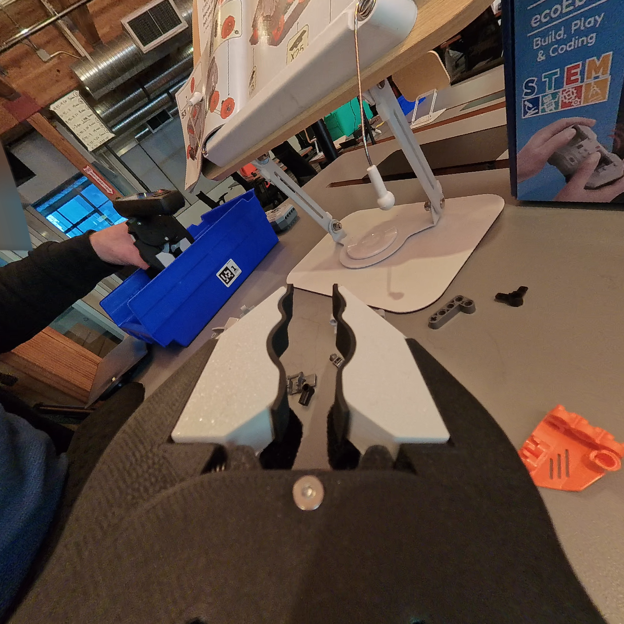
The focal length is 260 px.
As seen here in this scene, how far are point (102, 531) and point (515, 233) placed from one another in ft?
0.941

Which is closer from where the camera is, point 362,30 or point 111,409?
point 362,30

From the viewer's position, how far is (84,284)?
1.510 ft

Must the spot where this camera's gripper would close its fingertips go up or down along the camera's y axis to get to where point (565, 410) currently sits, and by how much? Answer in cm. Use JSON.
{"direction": "down", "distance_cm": 5.8}

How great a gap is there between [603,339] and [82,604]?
0.211 m

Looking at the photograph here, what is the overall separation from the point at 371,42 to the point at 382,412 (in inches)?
7.08

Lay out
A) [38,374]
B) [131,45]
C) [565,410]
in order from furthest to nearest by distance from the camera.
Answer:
[131,45], [38,374], [565,410]

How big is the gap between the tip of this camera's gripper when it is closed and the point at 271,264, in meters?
0.320

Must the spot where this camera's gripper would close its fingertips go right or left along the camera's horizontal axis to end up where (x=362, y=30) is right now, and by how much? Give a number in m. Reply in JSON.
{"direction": "right", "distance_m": 0.025}

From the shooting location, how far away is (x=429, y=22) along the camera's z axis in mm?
126

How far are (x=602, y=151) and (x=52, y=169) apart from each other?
626.8 centimetres

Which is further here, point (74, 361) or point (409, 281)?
point (74, 361)

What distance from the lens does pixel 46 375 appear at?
0.540 m

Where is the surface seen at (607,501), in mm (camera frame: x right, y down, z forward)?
(113, 73, 101)

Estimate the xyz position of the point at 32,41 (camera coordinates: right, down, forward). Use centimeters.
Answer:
(-304.5, -294.9, 285.7)

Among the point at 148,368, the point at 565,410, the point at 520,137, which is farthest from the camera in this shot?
the point at 148,368

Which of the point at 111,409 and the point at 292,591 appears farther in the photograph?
the point at 111,409

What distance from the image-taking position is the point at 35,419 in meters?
0.346

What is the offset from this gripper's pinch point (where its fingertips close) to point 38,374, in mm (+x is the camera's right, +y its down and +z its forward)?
(-556, 141, 380)

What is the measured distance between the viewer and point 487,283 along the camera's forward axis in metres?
0.197

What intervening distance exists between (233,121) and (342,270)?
6.96 inches

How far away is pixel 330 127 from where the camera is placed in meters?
2.975

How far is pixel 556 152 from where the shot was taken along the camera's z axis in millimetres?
190

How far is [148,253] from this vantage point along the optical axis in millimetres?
419

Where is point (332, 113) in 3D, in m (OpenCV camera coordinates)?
(0.222, -2.133, 2.819)

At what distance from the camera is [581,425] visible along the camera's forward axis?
0.357 feet

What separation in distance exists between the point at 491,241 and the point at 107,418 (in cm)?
46.5
